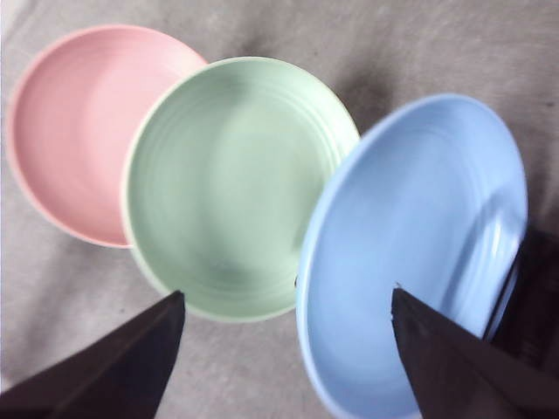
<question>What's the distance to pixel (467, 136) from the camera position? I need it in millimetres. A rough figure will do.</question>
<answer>247 mm</answer>
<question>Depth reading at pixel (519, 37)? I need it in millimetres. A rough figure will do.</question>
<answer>340 mm</answer>
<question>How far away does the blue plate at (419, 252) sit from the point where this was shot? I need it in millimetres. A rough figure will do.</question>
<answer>265 mm</answer>
